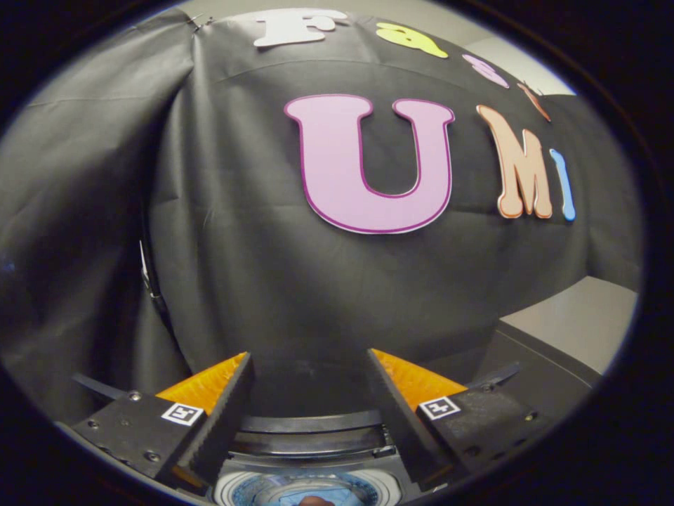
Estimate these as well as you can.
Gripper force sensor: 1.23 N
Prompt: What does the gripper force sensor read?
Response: 1.23 N

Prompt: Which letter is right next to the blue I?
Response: M

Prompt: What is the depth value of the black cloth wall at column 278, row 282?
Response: 37.3 cm.

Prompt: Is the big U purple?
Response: Yes, the big U is light purple with a darker purple outline.

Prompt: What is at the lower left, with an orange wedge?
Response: A black gripper finger

